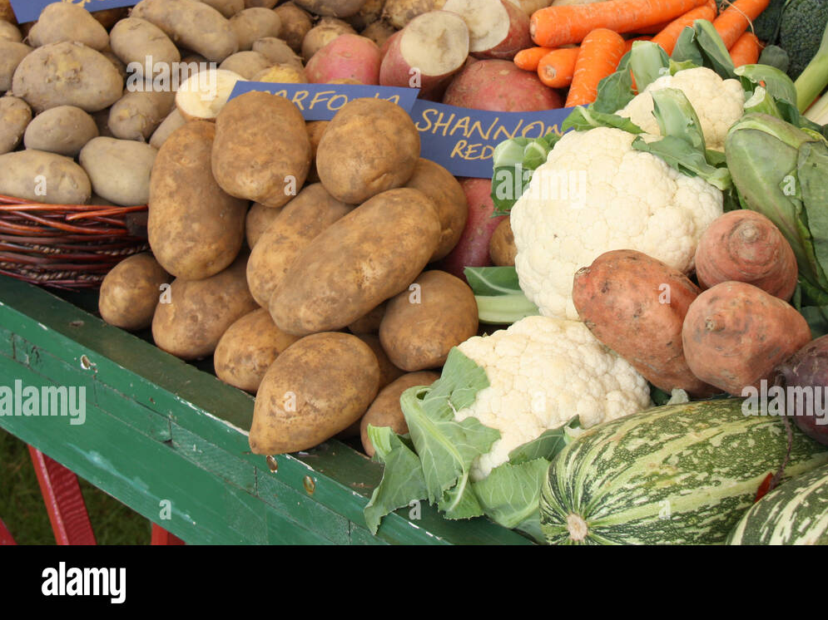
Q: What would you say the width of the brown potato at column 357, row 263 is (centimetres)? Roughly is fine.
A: 7cm
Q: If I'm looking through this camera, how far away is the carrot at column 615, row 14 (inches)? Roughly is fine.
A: 48in
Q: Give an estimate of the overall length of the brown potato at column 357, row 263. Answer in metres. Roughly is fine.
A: 0.14m
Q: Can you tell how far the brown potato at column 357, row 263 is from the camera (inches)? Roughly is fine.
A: 33in
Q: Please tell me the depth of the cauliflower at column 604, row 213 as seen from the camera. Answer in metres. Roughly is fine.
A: 0.84m
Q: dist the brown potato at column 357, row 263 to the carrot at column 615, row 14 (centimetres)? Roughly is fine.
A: 49cm
